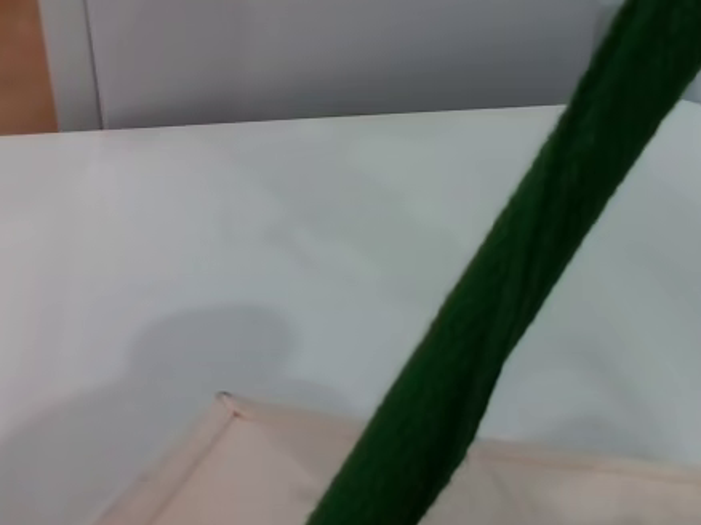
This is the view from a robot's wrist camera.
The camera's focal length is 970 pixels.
Of the spot at column 98, row 511 and the spot at column 226, row 74, is the latter farther from the camera? True or false? True
Need depth of the spot at column 416, row 180 from the camera. (Unit: cm) Leave out the unit. 57.9
So is the spot at column 517, row 434 further from the camera than 20 cm, would you say? True or false? True
Estimate how far from the lens the spot at column 290, row 71 is. (Unit: cm) Leave out the unit. 68.1
What's the camera depth reading for the spot at column 477, row 61? (Unit: cm) Leave out the unit. 71.1
Give the depth of the spot at column 162, row 519 relative to the camera. (Unit: cm) Leave out the unit. 35.9
I'm wondering how far the spot at column 162, row 519 is from the spot at column 416, row 180. (Unit: cm) Leave out the unit. 28.4
